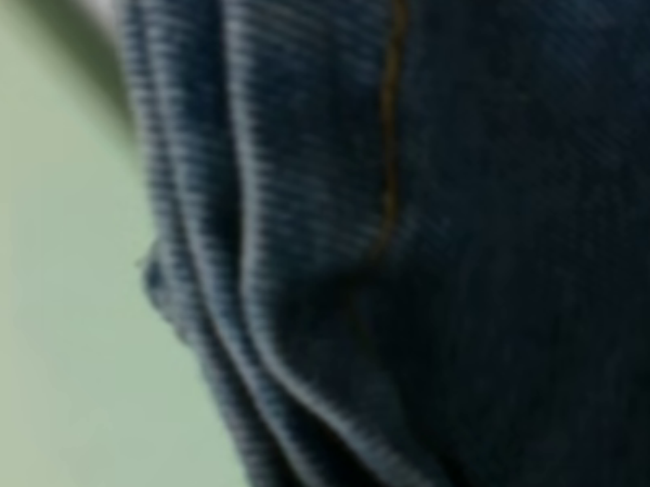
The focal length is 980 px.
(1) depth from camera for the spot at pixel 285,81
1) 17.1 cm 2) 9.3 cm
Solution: 2) 9.3 cm
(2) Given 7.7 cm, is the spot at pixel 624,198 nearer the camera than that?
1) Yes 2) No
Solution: 2) No
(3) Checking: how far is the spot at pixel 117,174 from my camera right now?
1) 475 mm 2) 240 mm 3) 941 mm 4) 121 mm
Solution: 2) 240 mm
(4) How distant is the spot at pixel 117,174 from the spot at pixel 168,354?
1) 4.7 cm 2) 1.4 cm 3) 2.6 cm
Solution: 1) 4.7 cm
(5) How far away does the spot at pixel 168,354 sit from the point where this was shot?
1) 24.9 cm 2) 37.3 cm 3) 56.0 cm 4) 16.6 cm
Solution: 1) 24.9 cm
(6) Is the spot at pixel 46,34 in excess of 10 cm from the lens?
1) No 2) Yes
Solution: 2) Yes
